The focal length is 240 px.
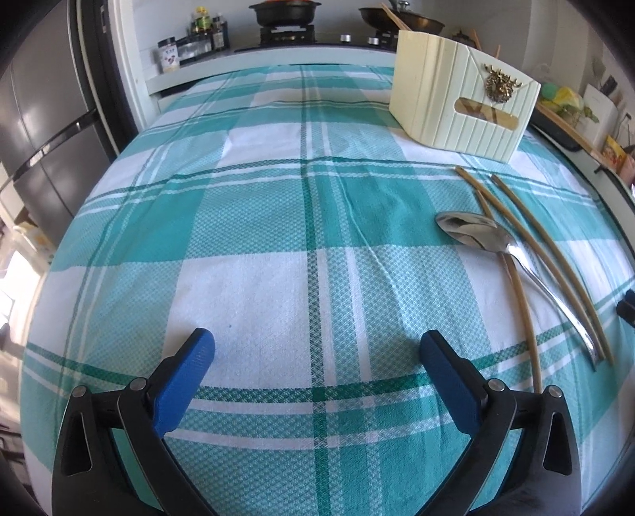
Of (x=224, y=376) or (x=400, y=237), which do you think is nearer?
(x=224, y=376)

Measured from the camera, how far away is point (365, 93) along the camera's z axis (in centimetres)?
32.4

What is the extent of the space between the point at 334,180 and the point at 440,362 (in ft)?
0.471

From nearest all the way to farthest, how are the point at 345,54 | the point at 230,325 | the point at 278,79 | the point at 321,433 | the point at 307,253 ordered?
the point at 321,433, the point at 230,325, the point at 307,253, the point at 278,79, the point at 345,54

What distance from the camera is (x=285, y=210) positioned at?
0.160 metres

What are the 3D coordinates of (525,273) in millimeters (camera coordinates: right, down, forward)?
(151, 8, 128)

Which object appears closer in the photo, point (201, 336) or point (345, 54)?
point (201, 336)

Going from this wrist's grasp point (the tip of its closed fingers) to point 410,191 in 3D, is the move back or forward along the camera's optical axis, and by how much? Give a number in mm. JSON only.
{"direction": "forward", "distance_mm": 42}

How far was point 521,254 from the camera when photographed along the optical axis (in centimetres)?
13.8

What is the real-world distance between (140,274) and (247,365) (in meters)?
0.095

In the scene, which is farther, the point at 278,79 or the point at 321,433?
the point at 278,79

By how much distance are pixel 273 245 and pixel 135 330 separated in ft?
0.321

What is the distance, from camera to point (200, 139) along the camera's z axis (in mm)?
230

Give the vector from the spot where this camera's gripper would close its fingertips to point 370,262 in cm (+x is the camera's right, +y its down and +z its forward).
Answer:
(3.1, -3.5, 0.5)

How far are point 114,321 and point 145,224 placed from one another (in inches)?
3.20

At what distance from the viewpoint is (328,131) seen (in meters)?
0.228

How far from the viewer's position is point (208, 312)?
0.384 ft

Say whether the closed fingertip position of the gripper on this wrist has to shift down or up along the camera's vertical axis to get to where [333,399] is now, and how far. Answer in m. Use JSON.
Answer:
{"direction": "down", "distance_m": 0.024}

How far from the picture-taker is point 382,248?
14.0cm

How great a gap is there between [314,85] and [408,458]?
477 millimetres

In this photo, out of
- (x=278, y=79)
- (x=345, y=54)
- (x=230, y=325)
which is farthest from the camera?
(x=345, y=54)

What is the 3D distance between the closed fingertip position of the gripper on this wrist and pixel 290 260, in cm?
3.9

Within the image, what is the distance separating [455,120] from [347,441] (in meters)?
0.277

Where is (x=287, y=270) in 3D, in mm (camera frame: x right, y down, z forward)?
(-15, 4, 132)

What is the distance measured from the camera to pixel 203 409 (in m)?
0.088

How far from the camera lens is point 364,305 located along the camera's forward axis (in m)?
0.120

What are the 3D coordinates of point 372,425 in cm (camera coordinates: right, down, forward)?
(2.4, 6.9, 8.6)
